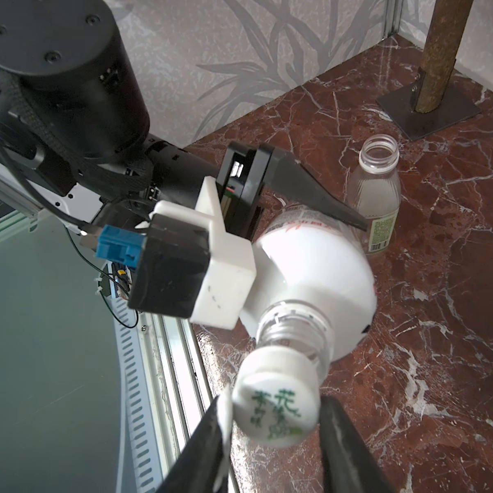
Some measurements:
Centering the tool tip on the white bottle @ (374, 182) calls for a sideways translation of 11.0 centimeters right.
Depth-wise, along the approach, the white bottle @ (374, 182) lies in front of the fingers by 24.7 centimeters.
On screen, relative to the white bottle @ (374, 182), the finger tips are lower.
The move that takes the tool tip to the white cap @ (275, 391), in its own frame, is 0.0 centimeters right, 1.6 centimeters up and 0.7 centimeters back.
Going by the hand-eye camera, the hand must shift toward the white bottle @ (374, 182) up.
